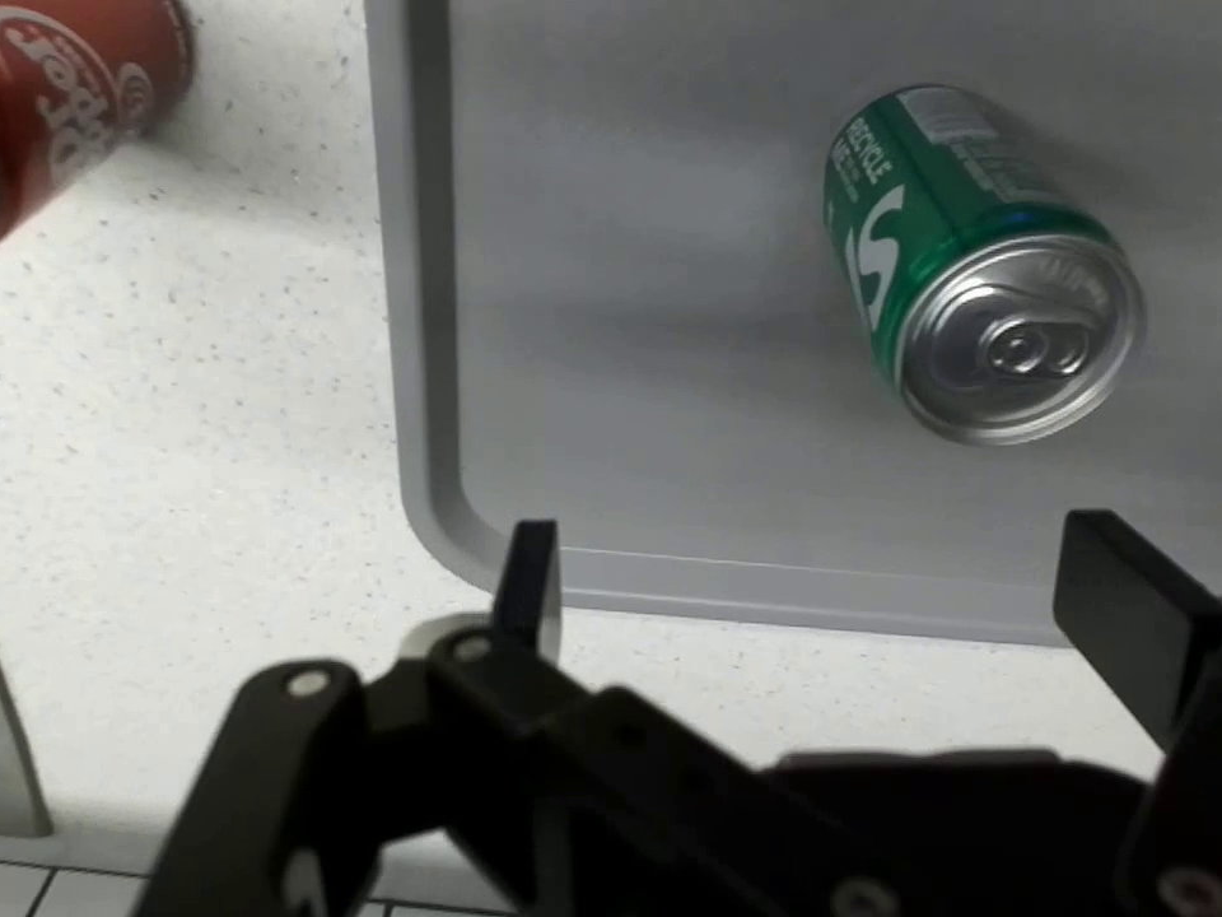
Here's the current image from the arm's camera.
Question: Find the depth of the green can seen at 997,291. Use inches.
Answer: Looks like 7.8 inches.

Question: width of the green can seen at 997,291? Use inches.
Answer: Looks like 2.1 inches.

